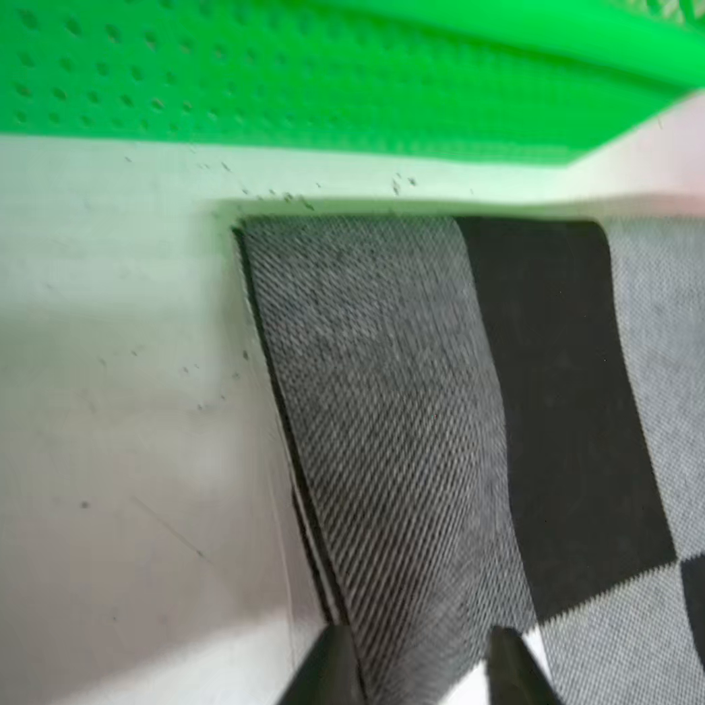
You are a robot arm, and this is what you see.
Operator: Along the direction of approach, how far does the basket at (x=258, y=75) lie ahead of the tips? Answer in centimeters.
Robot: 8.3
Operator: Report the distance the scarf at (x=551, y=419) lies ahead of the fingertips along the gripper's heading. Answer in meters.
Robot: 0.089
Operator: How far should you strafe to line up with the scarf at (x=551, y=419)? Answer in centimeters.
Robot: right by 5.2
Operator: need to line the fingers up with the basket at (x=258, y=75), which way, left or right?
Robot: left
